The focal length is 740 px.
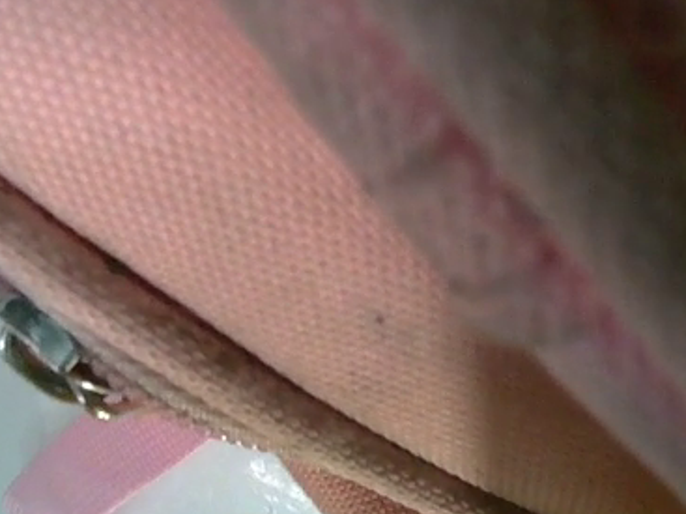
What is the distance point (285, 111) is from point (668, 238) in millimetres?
27

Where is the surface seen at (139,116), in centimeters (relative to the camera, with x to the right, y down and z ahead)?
(-1.4, -0.9, 5.1)

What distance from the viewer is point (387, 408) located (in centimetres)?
6.0

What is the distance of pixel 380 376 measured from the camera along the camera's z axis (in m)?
0.058

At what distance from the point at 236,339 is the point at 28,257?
0.053ft

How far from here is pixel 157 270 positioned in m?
0.055

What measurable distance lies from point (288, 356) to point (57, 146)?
23mm

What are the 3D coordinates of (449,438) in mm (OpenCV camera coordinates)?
(9, 15, 60)

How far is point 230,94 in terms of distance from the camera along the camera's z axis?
0.165 ft

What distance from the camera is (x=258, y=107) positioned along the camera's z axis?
0.051 m

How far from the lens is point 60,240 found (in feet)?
0.174

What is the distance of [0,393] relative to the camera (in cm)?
20.4

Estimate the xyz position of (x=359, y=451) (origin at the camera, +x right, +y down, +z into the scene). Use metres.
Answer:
(0.001, 0.016, 0.061)

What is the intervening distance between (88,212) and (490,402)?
0.110 ft

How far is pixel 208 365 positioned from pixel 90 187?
1.5cm

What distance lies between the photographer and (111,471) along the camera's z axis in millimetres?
185

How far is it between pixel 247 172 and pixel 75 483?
0.164 meters

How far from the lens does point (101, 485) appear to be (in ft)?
0.610
